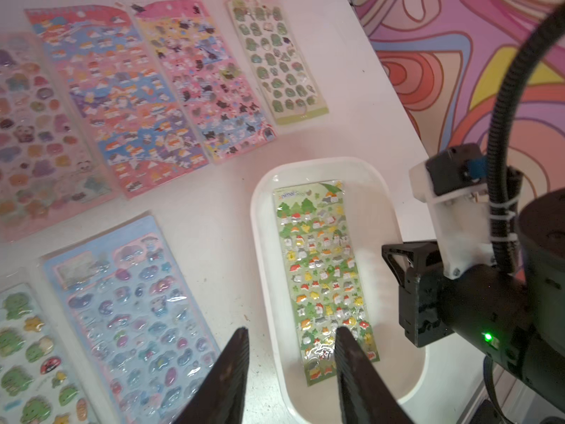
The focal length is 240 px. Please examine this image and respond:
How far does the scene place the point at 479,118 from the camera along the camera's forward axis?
40.7cm

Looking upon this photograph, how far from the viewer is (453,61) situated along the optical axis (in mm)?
407

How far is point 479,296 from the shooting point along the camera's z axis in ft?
0.549

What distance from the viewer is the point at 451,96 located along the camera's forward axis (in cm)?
43.0

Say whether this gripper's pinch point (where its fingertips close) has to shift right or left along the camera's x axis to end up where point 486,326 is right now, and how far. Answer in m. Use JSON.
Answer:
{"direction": "right", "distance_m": 0.138}

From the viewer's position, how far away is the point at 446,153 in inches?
6.93

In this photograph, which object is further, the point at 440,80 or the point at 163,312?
the point at 440,80

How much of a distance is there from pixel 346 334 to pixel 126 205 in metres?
0.256

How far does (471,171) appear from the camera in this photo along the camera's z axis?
6.69 inches

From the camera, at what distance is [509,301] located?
154 mm

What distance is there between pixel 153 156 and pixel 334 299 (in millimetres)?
272

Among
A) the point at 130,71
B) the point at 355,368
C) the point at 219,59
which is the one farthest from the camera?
the point at 219,59

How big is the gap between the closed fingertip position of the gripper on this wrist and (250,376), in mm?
208

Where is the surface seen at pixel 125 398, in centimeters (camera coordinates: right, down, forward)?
(-14.3, 15.9, 22.3)

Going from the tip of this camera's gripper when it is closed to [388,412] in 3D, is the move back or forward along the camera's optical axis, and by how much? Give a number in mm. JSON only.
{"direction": "back", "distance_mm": 38}

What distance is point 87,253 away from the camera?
235 millimetres

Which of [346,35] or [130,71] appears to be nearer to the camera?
[130,71]

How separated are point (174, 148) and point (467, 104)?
49.0 centimetres

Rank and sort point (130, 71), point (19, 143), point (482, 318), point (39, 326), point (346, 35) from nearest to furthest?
point (482, 318), point (39, 326), point (19, 143), point (130, 71), point (346, 35)

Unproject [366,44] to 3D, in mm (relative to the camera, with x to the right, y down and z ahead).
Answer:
(160, -299, 443)

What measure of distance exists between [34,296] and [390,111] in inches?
20.75

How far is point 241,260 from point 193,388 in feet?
0.414

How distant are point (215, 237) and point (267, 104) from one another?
19.2cm

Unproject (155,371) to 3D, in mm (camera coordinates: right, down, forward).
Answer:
(-122, 144, 235)

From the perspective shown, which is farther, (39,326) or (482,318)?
(39,326)

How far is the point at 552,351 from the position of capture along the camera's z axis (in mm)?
131

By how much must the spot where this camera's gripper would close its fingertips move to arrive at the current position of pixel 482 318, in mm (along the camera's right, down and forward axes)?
(138, 21, 67)
